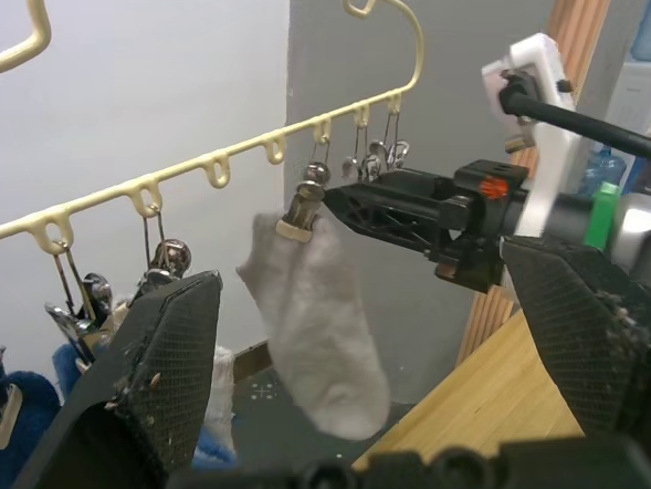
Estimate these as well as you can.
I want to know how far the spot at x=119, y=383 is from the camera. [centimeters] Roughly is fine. 6 cm.
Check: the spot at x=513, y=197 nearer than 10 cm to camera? No.
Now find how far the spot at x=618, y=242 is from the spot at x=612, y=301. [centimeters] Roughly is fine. 13 cm.
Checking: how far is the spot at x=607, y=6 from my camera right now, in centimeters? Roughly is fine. 42 cm.
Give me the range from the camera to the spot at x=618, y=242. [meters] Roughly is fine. 0.17 m.
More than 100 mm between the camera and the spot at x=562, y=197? Yes.
